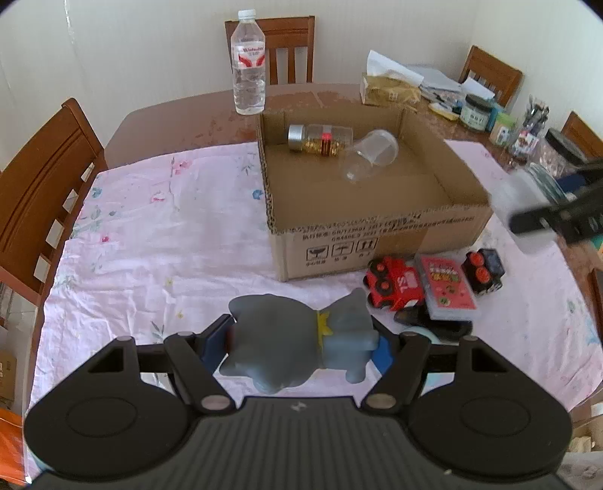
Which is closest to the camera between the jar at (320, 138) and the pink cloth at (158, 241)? pink cloth
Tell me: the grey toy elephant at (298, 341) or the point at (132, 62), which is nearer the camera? grey toy elephant at (298, 341)
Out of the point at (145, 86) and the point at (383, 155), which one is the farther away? point at (145, 86)
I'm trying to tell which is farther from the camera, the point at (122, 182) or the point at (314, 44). point at (314, 44)
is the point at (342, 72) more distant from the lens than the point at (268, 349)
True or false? true
